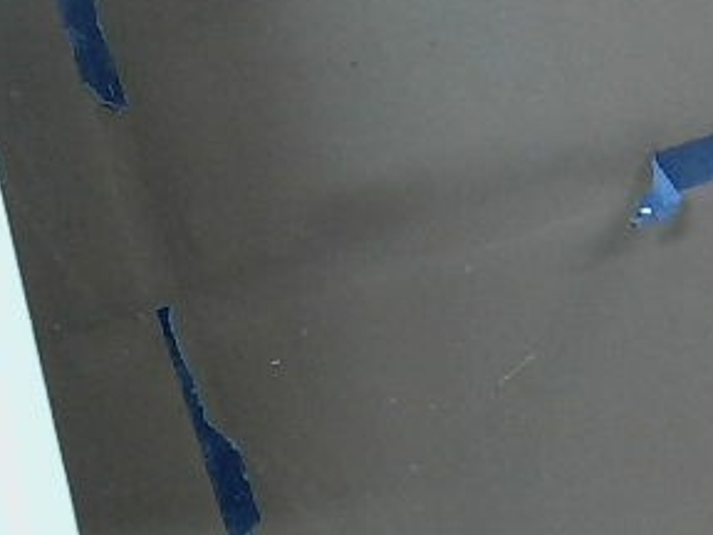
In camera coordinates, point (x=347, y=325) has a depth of 11.0 inches.
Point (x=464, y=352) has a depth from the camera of 10.8 inches.
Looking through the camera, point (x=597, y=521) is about 10.7 inches away.
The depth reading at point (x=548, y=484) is 10.7 inches.
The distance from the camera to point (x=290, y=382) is 11.2 inches.
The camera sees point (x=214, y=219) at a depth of 11.2 inches.
